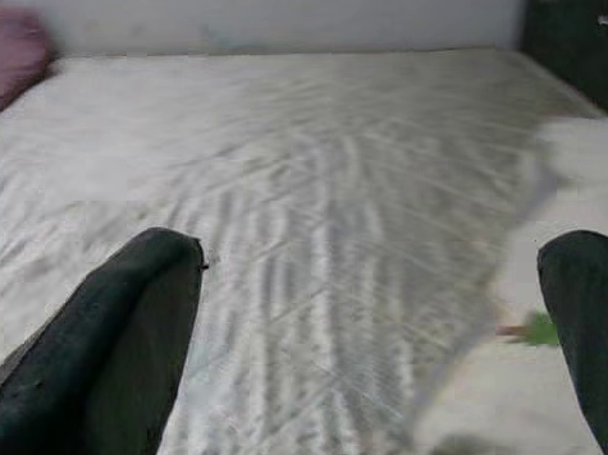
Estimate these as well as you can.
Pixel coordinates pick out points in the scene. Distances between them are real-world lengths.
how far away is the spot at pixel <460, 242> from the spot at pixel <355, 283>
159 millimeters

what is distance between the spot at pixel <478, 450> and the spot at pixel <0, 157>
886 millimeters

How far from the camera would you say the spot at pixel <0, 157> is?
903 millimeters

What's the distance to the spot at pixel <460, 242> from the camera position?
652 millimeters

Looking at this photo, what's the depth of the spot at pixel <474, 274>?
598 millimeters

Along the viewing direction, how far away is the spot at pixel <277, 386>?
473 millimeters

